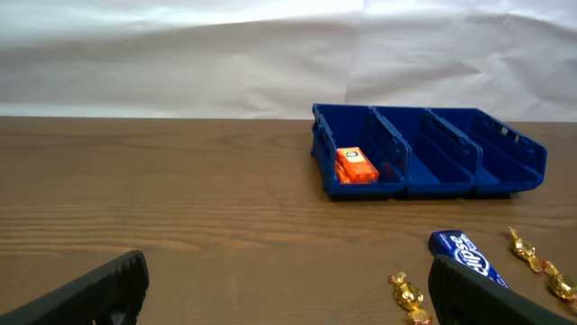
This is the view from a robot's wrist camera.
Operator: Should the hand be moved left or right to match up with the orange candy seen at column 357, row 168?
(1) right
(2) left
Robot: 1
Operator: how far left-right is the blue three-compartment tray seen at column 444, row 152 relative to the hand
(1) right 8.8 inches
(2) left 8.8 inches
Robot: 1
Operator: pointing at the gold candy seen at column 407, row 292: required horizontal and vertical move
(1) right 4.4 inches, then up 6.2 inches
(2) left 4.4 inches, then down 6.2 inches
(3) left 4.4 inches, then up 6.2 inches
(4) right 4.4 inches, then down 6.2 inches
Robot: 4
Operator: How far is the gold candy seen at column 407, row 292 from where the picture was taken?
(1) 10.8 inches
(2) 1.6 inches
(3) 5.7 inches
(4) 3.0 inches
Robot: 1
Operator: How far is the blue three-compartment tray seen at column 444, row 152 beyond where the jaws currently end, along the gripper axis?
(1) 13.7 inches
(2) 8.1 inches
Robot: 1
